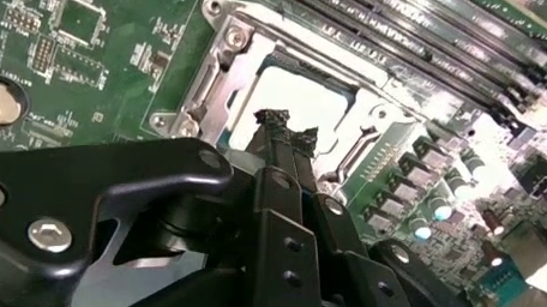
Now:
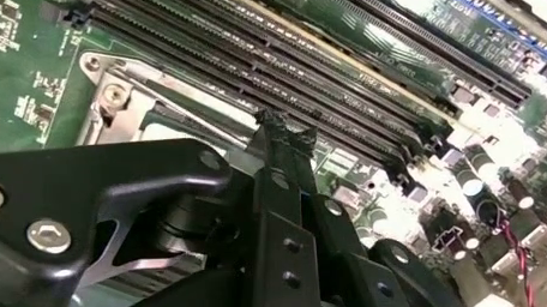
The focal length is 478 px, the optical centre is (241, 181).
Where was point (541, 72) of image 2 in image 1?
out of view
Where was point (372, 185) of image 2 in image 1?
[472, 132]
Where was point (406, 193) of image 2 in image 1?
[514, 135]
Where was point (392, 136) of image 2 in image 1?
[500, 78]
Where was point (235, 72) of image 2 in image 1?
[353, 15]
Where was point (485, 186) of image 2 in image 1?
out of view
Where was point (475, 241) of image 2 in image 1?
out of view
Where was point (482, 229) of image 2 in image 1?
out of view
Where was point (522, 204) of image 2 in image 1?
out of view
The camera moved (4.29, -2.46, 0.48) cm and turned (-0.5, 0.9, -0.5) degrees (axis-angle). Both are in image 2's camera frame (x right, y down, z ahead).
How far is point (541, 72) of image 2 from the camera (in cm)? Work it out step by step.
In image 1: out of view, so can't triangulate
Depth by eye ~ 17.7 cm
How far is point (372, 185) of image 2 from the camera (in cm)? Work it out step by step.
In image 1: (472, 132)
Lens distortion: small
Corrected for the turn = (472, 132) rotated by (0.5, -0.9, 0.5) degrees = (463, 130)
Disparity in x = 463 - 372 = 91 px
Pixels from centre = 463 - 241 = 222 px
Depth = (focal length * move right - pixels from centre * move ahead) / disparity = (478 * 4.29 - 222 * 0.48) / 91 = (2050.62 - 106.56) / 91 = 1944.06 / 91 = 21.4 cm
